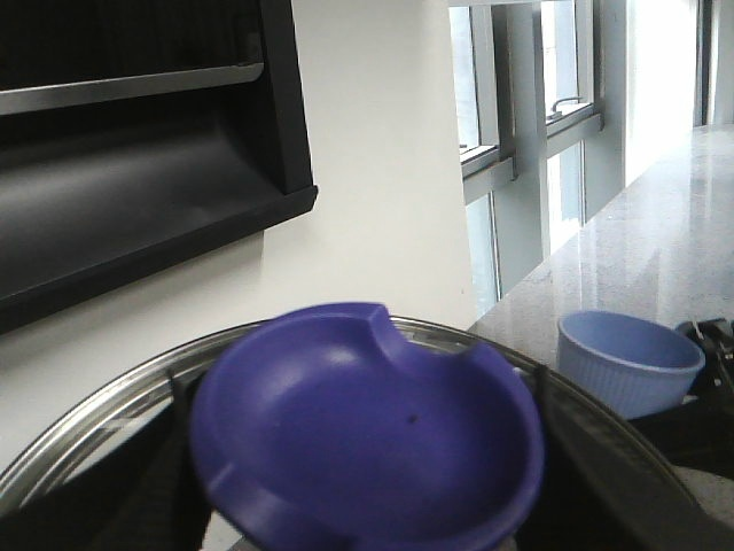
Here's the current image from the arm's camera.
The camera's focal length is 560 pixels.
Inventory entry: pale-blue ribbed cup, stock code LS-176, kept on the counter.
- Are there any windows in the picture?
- Yes, there are windows.
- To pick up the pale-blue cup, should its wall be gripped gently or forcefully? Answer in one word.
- Gently
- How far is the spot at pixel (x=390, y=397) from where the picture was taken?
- ~11 cm
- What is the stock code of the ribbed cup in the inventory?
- LS-176
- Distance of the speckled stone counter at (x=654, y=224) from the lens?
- ~123 cm
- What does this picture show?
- A blue-violet object sits in front of a round metal rim, with a pale-blue ribbed cup on a speckled counter, windows and a black shelf-like unit on a white wall behind.
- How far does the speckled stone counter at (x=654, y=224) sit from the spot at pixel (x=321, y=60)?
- ~95 cm
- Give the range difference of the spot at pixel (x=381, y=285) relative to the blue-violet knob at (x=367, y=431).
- ~60 cm
